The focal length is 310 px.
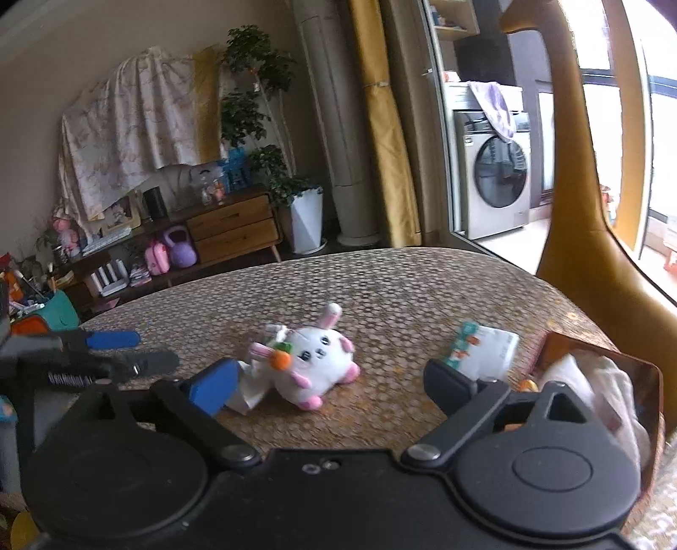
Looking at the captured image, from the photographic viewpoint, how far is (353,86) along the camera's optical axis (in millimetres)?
1472

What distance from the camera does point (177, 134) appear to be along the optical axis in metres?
1.575

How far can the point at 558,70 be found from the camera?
18.34 inches

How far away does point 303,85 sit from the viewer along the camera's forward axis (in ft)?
5.262

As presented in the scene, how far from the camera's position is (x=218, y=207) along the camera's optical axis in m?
1.694

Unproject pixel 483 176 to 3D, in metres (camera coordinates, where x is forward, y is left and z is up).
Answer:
(1.651, -0.899, 0.671)

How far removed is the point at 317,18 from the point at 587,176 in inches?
62.30

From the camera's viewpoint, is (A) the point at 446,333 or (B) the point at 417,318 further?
(B) the point at 417,318

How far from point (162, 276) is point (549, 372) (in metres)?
1.973

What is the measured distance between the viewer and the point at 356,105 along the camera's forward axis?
152.8 cm

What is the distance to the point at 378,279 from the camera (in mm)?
628

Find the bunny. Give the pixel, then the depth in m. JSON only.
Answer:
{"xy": [315, 360], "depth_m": 0.358}

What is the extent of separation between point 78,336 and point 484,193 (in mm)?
1988

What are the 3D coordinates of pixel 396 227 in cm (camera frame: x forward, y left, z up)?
(173.2, -35.4, 34.3)

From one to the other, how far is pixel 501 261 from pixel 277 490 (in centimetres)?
66.9

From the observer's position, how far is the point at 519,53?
1.394 meters

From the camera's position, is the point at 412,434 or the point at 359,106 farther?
the point at 359,106

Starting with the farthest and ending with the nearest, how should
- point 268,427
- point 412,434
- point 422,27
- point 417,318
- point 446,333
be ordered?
point 422,27 → point 417,318 → point 446,333 → point 268,427 → point 412,434
